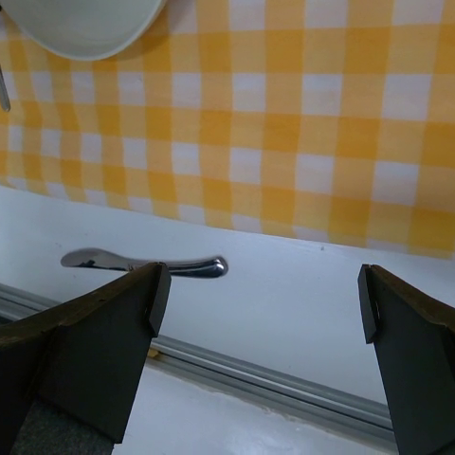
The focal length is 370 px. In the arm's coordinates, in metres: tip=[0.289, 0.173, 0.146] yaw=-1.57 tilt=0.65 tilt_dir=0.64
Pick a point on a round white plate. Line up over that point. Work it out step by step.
Round white plate: at (77, 28)
Spot straight below the gripper: (340, 197)
Gap right in the image ≈ -0.219 m
Gap up in the image ≈ 0.112 m
Image right, in the arm's axes = (cos(yaw), sin(yaw)) = (cos(-1.57), sin(-1.57)) = (0.001, -1.000)
Image up, in the arm's axes = (-sin(yaw), cos(yaw)) = (1.000, 0.001)
Move = gap right × image right + gap up × image up = -0.219 × (0.001, -1.000) + 0.112 × (1.000, 0.001) = (0.112, 0.219) m
New position = tip + move = (0.289, 0.173) + (0.112, 0.219) = (0.401, 0.392) m
Distance to move = √(0.112² + 0.219²) = 0.246 m
Already lined up (within 0.02 m)? 0.246 ≥ 0.02, so no
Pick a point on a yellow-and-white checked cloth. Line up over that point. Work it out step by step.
Yellow-and-white checked cloth: at (397, 125)
Spot straight below the gripper: (340, 197)
Gap right in the image ≈ 0.031 m
Gap up in the image ≈ 0.047 m
Image right, in the arm's axes = (cos(yaw), sin(yaw)) = (cos(-1.57), sin(-1.57)) = (0.001, -1.000)
Image up, in the arm's axes = (-sin(yaw), cos(yaw)) = (1.000, 0.001)
Move = gap right × image right + gap up × image up = 0.031 × (0.001, -1.000) + 0.047 × (1.000, 0.001) = (0.047, -0.031) m
New position = tip + move = (0.289, 0.173) + (0.047, -0.031) = (0.336, 0.142) m
Distance to move = √(0.047² + (-0.031)²) = 0.056 m
Already lined up (within 0.02 m)? 0.056 ≥ 0.02, so no
